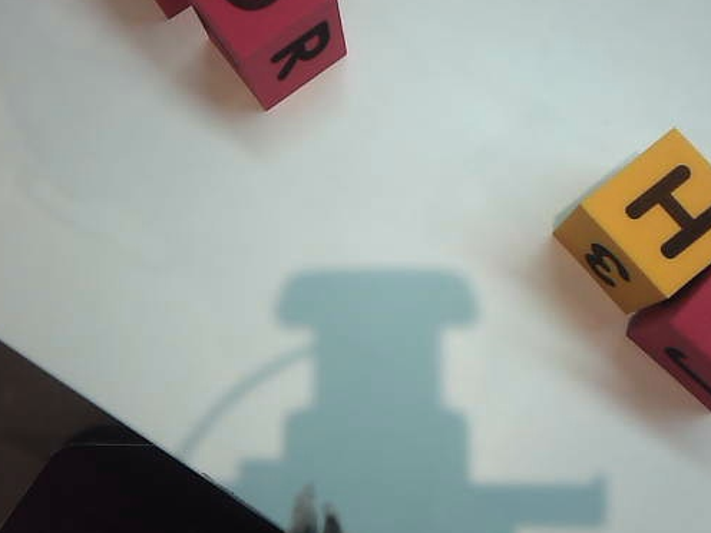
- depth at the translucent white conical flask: Not in this picture.
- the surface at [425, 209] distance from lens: 31 cm.
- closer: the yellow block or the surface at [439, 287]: The yellow block.
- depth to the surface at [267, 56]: 29 cm.
